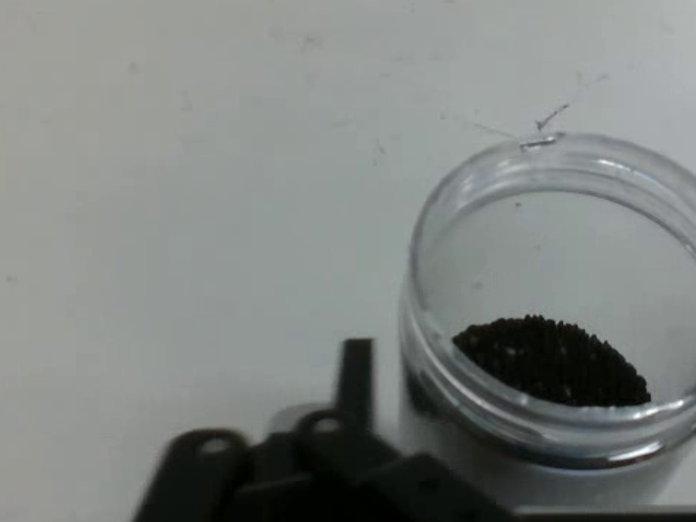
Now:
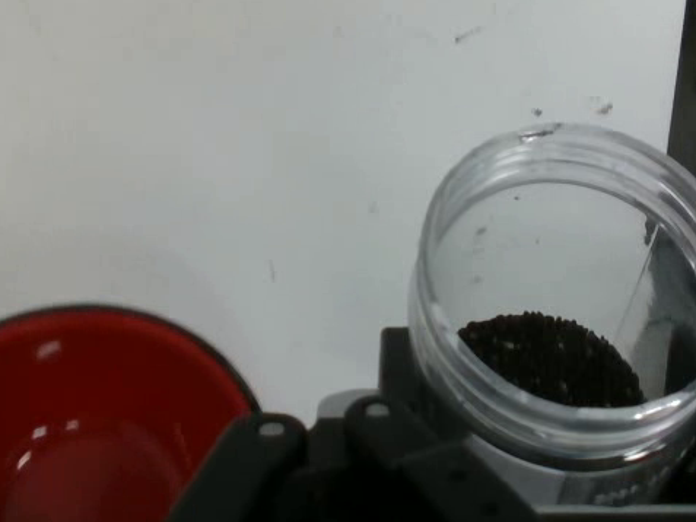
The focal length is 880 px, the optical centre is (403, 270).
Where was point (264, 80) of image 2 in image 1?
[291, 247]
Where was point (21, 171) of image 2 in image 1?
out of view
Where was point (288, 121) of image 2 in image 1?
[332, 295]
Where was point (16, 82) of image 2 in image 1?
out of view
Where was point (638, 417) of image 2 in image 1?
moved
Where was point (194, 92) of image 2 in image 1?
[200, 286]
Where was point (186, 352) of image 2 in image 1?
out of view
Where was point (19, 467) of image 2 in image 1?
out of view
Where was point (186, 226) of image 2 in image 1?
hidden
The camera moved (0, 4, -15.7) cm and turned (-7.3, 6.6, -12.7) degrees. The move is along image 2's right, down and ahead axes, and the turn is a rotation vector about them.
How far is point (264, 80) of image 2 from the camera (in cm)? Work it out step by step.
Same point in image 1: (291, 247)
Lens distortion: small
Without the rotation = (291, 247) rotated by (7.3, -6.6, 12.7) degrees = (205, 96)
Shift in x = 205 − 264 = -59 px
Pixels from centre = 205 − 403 = -198 px
Depth = (focal length × move right − pixels from centre × move ahead) / shift = (880 × 0 − (-198) × (-15.7)) / (-59) = (0 − 3108.6) / (-59) = -3108.6 / (-59) = 52.7 cm
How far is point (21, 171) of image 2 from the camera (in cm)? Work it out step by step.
Same point in image 1: out of view, so can't triangulate
Estimated depth ≈ 46.6 cm
